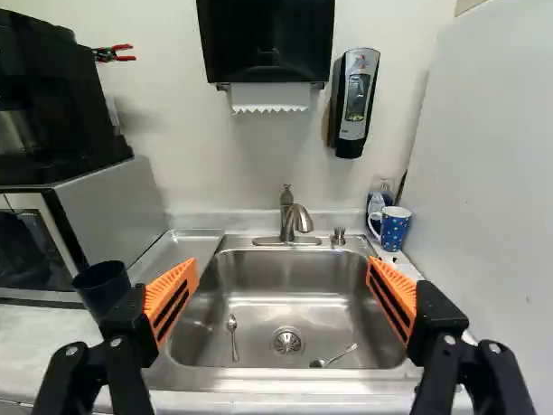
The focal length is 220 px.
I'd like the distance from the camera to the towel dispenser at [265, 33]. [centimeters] 47.9 centimeters from the camera.
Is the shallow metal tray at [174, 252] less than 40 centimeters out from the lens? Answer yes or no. no
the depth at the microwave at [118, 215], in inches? Roughly 24.2 inches from the viewpoint.
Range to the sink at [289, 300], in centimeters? Around 79.7 centimeters.
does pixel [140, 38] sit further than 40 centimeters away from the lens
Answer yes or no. yes
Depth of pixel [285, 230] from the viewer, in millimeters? 782 millimeters from the camera.
